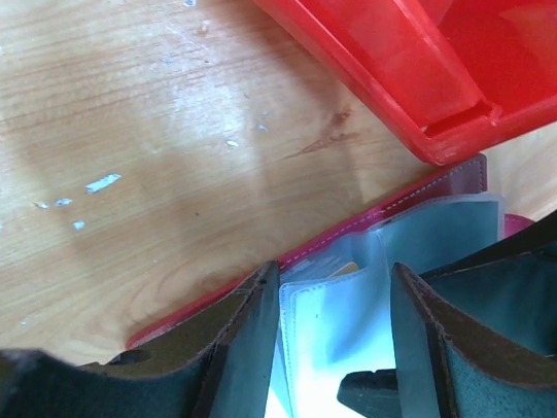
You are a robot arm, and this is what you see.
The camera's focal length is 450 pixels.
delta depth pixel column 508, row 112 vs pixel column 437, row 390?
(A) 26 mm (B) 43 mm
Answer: B
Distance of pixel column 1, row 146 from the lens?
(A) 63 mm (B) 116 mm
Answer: B
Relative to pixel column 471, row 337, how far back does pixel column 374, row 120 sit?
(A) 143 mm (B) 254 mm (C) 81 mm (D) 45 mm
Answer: C
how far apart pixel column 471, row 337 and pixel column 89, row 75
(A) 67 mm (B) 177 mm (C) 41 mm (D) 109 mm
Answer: D
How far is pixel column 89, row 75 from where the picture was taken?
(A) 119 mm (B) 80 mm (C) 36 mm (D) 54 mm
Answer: A
